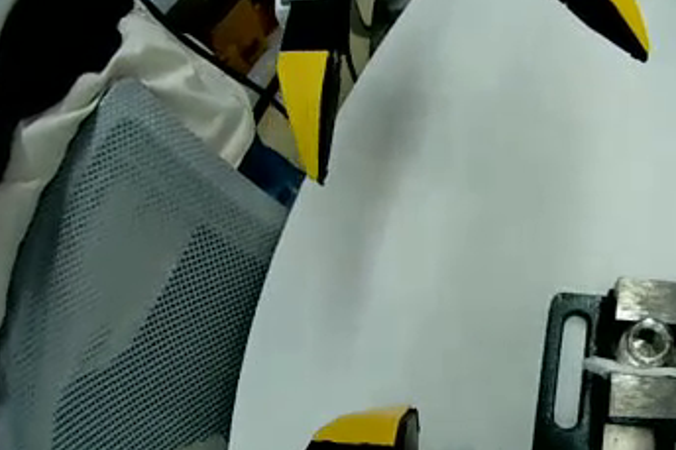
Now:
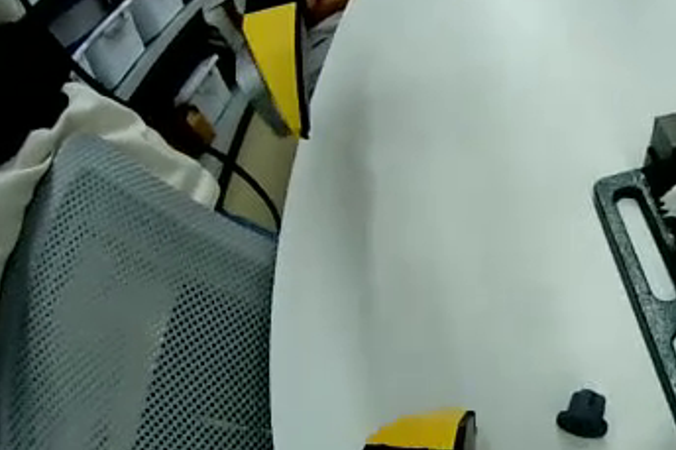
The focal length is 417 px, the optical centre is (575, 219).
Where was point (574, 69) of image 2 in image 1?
[603, 152]
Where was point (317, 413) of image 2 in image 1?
[277, 380]
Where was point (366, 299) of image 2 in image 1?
[340, 309]
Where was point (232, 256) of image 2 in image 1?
[247, 218]
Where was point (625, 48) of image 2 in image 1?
[664, 144]
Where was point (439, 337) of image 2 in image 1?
[383, 368]
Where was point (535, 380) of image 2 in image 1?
[439, 435]
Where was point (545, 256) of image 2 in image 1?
[488, 341]
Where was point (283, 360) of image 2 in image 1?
[265, 326]
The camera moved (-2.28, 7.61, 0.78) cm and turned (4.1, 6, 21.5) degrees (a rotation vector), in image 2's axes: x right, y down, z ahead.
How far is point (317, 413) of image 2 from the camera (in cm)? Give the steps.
Match in image 1: (277, 380)
Lens distortion: too large to triangulate
Depth by eye ≈ 14.8 cm
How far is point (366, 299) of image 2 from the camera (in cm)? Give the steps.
Match in image 1: (340, 309)
Lens distortion: too large to triangulate
Depth by eye ≈ 18.0 cm
